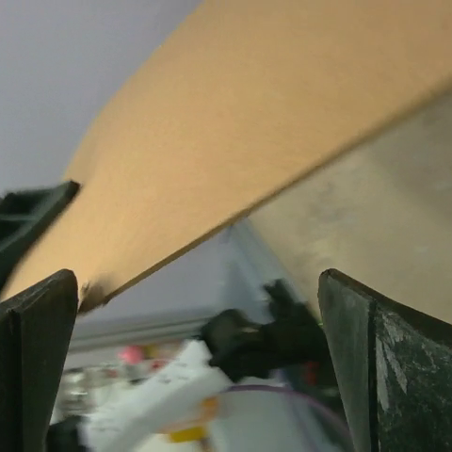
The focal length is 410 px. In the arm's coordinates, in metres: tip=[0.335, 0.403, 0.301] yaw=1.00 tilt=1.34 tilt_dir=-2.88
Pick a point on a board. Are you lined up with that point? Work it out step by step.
Board: pixel (276, 80)
Going straight down, the gripper lands at: (198, 274)
Error right in the picture ≈ 0.007 m
Error up in the picture ≈ 0.067 m
Picture right, in the arm's axes = (cos(yaw), sin(yaw)) = (cos(1.00), sin(1.00)) = (0.540, 0.841)
Picture up, in the arm's axes = (-sin(yaw), cos(yaw)) = (-0.841, 0.540)
Move = error right * picture right + error up * picture up = 0.007 * (0.540, 0.841) + 0.067 * (-0.841, 0.540) = (-0.053, 0.042) m
Goal = tip + move = (0.335, 0.403) + (-0.053, 0.042) = (0.282, 0.445) m
Length of the move = sqrt((-0.053)^2 + 0.042^2) = 0.068 m
Lined up (within 0.02 m)? 0.068 >= 0.02, so no
